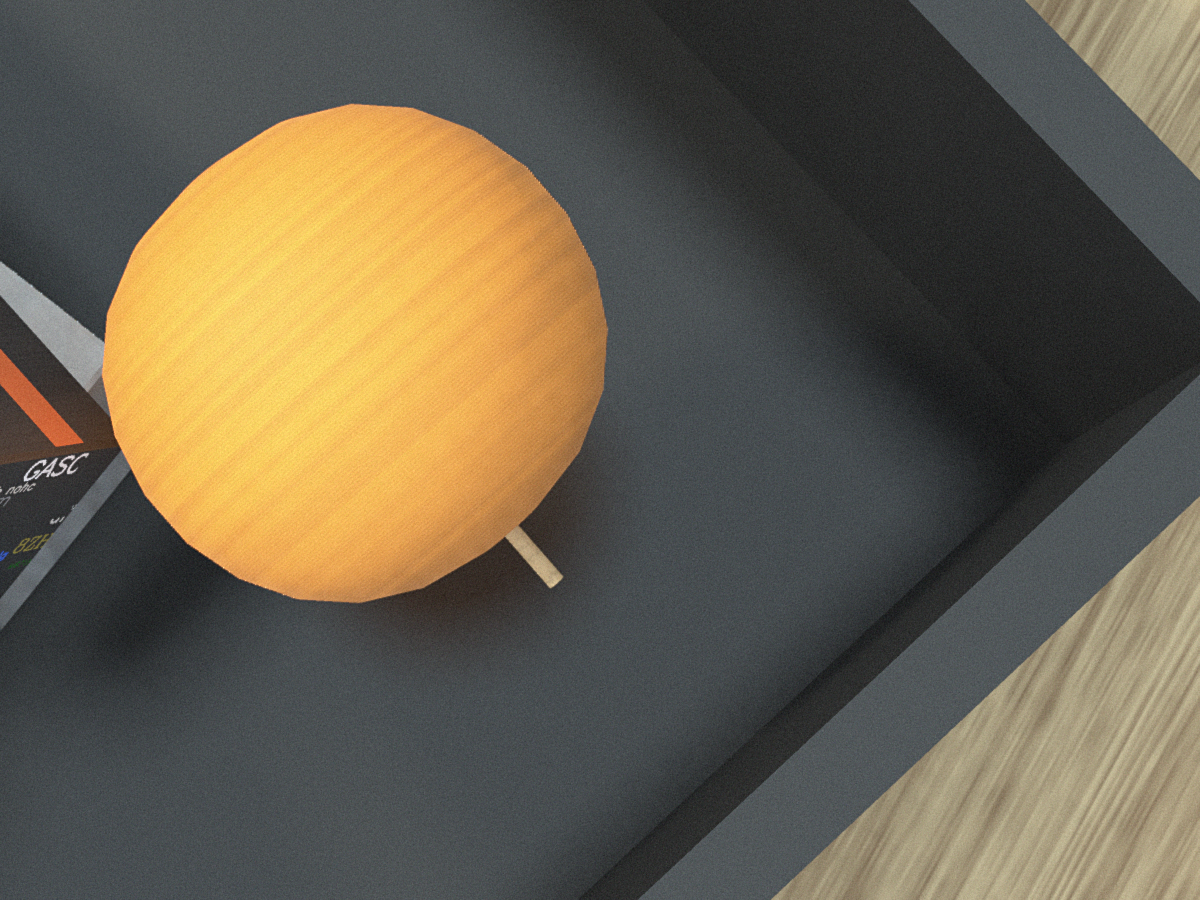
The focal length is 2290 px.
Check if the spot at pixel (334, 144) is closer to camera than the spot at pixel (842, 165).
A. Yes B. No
A. Yes
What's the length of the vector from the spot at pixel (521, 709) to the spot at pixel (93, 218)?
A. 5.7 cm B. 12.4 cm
B. 12.4 cm
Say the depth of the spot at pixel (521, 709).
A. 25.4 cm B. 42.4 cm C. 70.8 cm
B. 42.4 cm
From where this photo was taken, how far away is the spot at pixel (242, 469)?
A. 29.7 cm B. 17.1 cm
A. 29.7 cm
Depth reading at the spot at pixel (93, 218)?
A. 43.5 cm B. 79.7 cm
A. 43.5 cm
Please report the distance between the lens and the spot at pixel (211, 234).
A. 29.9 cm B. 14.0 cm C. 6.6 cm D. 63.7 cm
A. 29.9 cm
